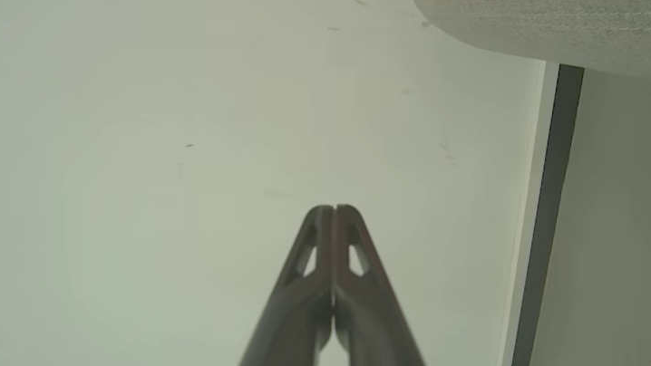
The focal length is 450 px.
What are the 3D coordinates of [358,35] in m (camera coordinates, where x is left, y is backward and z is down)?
(-0.047, -0.613, -0.204)

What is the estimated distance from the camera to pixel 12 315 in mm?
729

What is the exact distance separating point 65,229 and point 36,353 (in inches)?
10.36

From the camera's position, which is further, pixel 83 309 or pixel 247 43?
pixel 83 309

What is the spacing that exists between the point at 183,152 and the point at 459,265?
1.640ft

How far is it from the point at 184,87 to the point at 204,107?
0.037 metres

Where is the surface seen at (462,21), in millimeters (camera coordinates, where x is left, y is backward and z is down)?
(-112, -354, -131)

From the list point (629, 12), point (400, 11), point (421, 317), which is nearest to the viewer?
point (629, 12)

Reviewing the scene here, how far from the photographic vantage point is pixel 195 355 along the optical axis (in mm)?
795

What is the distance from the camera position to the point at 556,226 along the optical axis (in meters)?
0.740

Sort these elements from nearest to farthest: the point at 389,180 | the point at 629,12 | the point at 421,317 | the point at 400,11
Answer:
the point at 629,12 < the point at 400,11 < the point at 389,180 < the point at 421,317

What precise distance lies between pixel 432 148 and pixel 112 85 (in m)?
0.469

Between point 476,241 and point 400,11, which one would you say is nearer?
point 400,11

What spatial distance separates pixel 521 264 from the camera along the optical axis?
762 millimetres

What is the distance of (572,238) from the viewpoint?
2.298ft

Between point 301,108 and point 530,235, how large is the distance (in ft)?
1.491

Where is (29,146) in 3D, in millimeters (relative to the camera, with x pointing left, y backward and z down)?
(418, -634, -52)

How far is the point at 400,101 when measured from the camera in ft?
2.129

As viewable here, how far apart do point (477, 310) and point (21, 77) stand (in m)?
0.819

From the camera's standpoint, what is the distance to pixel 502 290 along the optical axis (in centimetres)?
79.0

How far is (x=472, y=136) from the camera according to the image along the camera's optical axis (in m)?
0.676

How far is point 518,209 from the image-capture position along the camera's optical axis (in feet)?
2.389

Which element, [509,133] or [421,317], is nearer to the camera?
[509,133]
